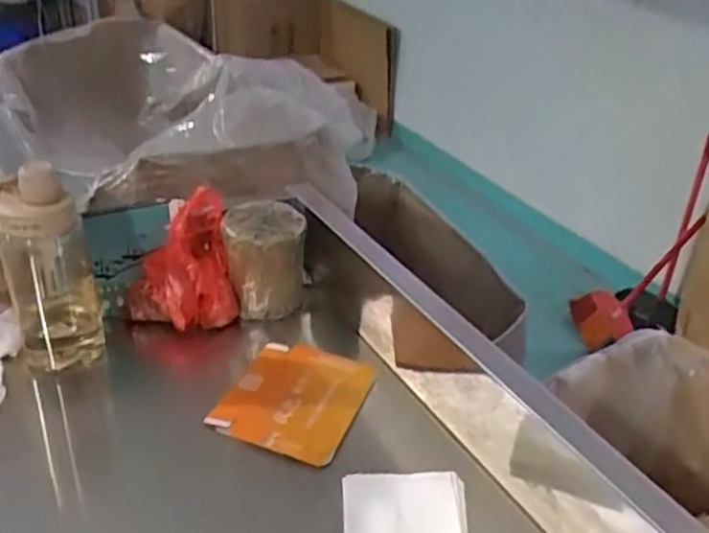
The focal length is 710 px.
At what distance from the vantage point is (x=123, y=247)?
0.799 metres

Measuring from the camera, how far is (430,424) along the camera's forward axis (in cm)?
66.6

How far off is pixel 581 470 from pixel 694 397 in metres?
0.446

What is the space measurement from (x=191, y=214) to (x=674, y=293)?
1.772 meters

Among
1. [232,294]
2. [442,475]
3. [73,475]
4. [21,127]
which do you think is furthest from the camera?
[21,127]

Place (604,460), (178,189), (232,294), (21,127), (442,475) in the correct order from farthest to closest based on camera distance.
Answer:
(21,127), (178,189), (232,294), (442,475), (604,460)

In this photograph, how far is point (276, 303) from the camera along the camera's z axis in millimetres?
816

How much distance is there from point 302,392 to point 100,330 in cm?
24.2

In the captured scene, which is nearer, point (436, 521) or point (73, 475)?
point (436, 521)

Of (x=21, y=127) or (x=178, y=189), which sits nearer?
(x=178, y=189)

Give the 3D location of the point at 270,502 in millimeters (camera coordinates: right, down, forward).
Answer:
(-74, 209, 625)

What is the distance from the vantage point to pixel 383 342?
2.544ft

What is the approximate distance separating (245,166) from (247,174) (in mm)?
22

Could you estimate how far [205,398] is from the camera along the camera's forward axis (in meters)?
0.724

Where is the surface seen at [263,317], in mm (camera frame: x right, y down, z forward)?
(-106, 60, 824)

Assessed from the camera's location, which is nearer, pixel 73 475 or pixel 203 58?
pixel 73 475

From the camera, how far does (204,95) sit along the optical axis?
116.4cm

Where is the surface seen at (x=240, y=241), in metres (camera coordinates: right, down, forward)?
(-0.126, -0.028, 0.778)

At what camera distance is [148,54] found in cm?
120.6

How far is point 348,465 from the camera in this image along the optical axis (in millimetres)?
640

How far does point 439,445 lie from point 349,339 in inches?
11.73

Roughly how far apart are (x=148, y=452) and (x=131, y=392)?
0.232 feet

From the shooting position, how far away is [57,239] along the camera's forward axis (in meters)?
0.691
